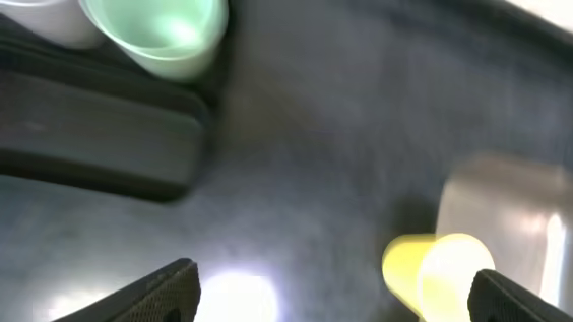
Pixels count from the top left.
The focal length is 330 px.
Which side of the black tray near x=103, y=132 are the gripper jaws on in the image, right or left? right
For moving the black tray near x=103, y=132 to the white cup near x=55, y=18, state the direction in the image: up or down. up
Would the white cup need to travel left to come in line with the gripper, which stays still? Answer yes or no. no
